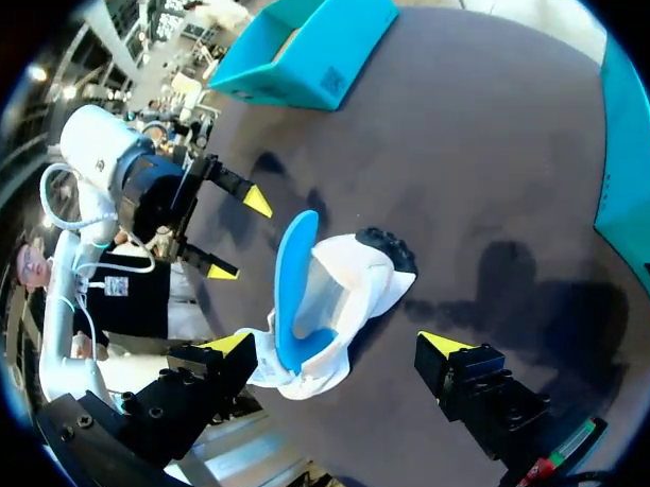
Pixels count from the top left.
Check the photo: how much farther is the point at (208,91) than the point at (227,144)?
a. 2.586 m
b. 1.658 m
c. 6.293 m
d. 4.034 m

a

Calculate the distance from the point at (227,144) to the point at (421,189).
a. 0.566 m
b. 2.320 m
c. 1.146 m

a

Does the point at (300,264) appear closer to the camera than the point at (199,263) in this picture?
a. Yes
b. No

a

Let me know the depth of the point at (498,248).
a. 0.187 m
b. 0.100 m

a

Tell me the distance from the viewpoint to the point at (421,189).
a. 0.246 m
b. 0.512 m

a

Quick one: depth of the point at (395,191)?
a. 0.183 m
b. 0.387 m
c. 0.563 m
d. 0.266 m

d

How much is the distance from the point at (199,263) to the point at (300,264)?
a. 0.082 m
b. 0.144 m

b

